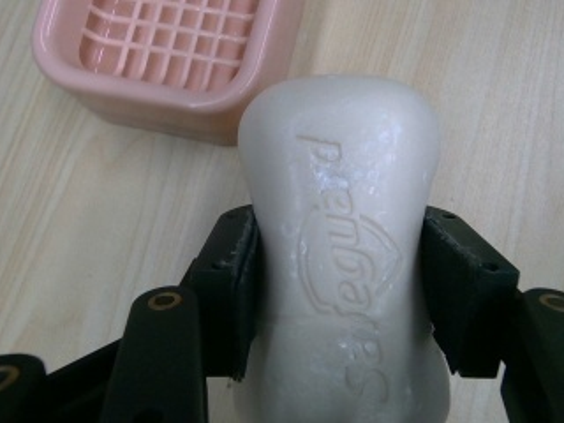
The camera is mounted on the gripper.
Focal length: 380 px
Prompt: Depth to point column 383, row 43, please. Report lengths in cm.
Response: 15.8 centimeters

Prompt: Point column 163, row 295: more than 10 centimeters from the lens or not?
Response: No

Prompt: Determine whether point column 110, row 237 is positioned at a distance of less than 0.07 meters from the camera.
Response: No

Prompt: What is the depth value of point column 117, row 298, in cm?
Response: 15.6 centimeters

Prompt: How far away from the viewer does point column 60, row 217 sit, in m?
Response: 0.163 meters

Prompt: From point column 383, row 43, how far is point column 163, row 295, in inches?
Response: 5.5 inches

